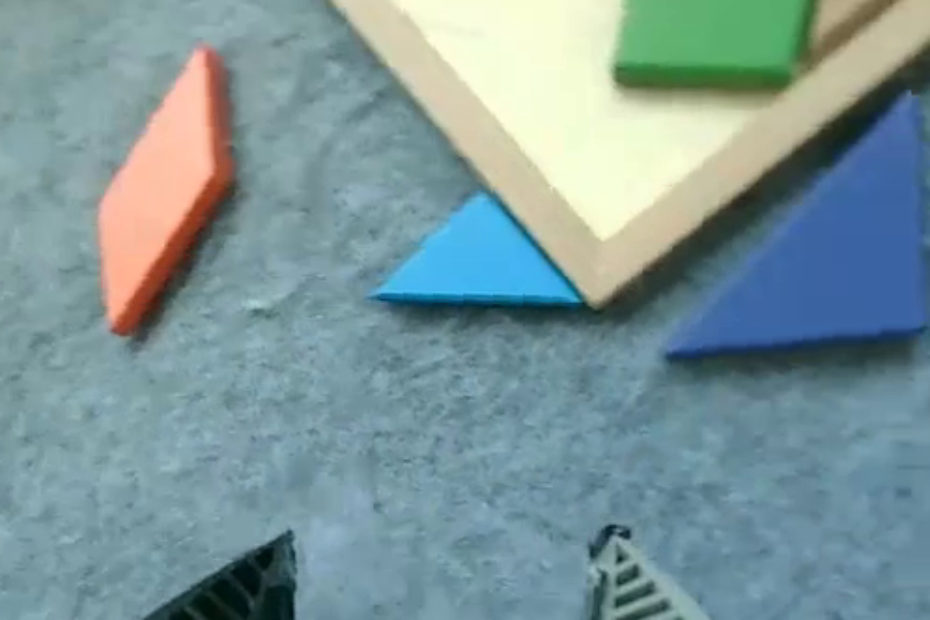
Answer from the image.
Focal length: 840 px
Query: What's the end-to-end length of the orange parallelogram?
Result: 6.2 centimeters
Query: From the light blue triangle at column 482, row 264, how far is the orange parallelogram at column 167, row 187?
Result: 8.7 centimeters
Query: From where this photo was taken, how far away is the dark blue triangle at column 831, row 260?
Result: 16.9 centimeters
Query: How much distance separates the camera from the orange parallelogram?
Result: 22.1 centimeters
